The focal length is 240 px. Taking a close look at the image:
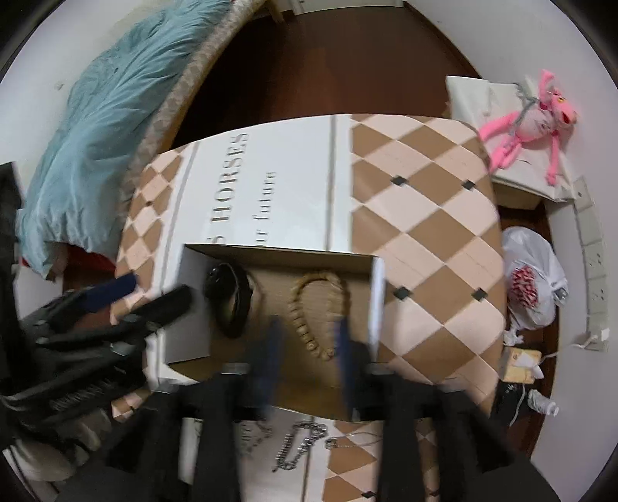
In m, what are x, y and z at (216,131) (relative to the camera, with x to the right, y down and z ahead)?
(-0.442, -0.636, 0.967)

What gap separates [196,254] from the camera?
0.22 meters

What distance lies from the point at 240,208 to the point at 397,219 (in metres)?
0.18

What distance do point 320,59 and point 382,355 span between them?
1.38 meters

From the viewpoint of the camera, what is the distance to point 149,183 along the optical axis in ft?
1.14

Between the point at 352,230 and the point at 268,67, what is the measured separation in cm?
135.5

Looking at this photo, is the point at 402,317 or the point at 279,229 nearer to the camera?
the point at 402,317

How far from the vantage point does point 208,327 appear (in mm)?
244

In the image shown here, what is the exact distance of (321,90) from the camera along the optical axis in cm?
86.8

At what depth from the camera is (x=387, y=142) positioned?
0.25 meters

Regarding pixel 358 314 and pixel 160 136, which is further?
pixel 160 136

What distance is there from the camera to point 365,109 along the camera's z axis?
79.5 centimetres

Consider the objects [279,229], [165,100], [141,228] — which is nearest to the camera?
[279,229]

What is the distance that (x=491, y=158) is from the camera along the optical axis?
41.6 cm

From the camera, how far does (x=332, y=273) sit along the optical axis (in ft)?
0.74

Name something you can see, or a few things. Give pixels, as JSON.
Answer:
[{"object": "white plastic bag", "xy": [533, 278]}, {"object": "pink plush toy", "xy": [529, 120]}, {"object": "chains", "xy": [297, 448]}, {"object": "bracelet", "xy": [313, 309]}, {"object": "band", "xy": [232, 301]}]

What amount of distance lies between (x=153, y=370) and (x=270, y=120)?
3.273ft

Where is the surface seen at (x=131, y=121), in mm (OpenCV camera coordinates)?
(-389, -313, 349)
